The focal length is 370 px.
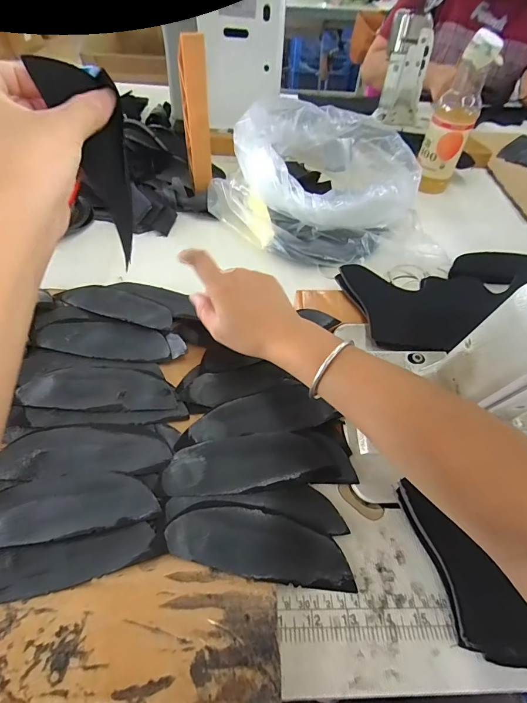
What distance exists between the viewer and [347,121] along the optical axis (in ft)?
1.728

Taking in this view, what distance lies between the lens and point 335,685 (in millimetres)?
238

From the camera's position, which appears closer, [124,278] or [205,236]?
[124,278]

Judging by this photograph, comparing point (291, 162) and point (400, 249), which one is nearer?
point (400, 249)

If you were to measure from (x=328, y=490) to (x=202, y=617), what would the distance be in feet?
0.429

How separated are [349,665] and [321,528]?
84 mm

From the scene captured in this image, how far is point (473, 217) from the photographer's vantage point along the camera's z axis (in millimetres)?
606

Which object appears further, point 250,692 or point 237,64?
point 237,64

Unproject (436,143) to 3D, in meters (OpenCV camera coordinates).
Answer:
(0.270, -0.324, 0.574)

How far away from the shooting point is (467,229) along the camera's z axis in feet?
1.948

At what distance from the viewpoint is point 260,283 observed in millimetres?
330

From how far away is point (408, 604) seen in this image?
26.7 centimetres

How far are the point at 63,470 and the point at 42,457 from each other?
0.023 metres

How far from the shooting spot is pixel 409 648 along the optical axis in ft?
0.826

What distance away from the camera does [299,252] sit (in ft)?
1.520

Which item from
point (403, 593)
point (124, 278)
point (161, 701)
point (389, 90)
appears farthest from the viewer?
point (389, 90)

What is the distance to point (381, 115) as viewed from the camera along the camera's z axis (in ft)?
2.434

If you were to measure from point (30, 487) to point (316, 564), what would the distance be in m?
0.229

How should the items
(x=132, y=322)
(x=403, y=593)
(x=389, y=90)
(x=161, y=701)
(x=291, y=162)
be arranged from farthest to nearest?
(x=389, y=90) → (x=291, y=162) → (x=132, y=322) → (x=403, y=593) → (x=161, y=701)

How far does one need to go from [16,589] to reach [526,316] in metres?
0.383

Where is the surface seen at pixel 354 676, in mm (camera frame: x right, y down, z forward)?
(59, 212, 241)

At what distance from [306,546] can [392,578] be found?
0.067 metres

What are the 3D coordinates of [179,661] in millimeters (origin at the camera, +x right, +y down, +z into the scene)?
(-53, 198, 236)
